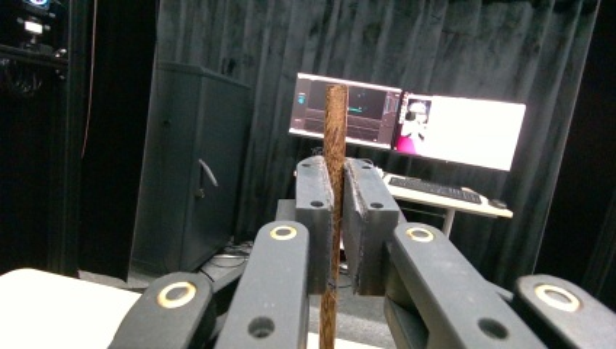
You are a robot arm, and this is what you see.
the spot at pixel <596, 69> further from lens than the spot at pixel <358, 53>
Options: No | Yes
No

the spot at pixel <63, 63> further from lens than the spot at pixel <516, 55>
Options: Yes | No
No

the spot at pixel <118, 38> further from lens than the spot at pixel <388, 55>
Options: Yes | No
No

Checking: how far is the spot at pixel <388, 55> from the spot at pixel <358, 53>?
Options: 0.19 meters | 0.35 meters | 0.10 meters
0.19 meters

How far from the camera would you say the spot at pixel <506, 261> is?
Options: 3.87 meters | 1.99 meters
1.99 meters

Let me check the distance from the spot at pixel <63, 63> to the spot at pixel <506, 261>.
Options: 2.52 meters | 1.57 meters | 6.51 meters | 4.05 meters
2.52 meters

